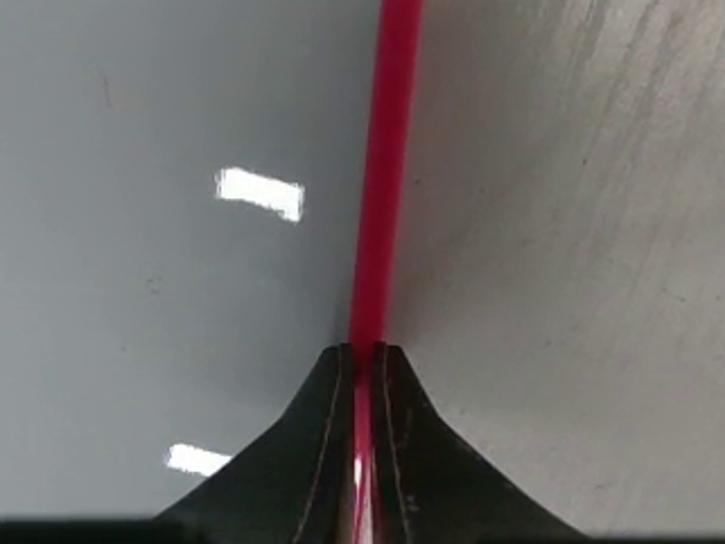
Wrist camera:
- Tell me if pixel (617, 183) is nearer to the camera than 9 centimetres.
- no
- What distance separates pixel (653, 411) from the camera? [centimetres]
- ~15.5 centimetres
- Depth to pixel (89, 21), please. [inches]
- ~5.4 inches
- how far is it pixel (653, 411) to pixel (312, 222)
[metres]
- ~0.069 metres
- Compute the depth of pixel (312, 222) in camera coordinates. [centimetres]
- ~14.7 centimetres
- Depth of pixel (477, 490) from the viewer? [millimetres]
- ~88 millimetres
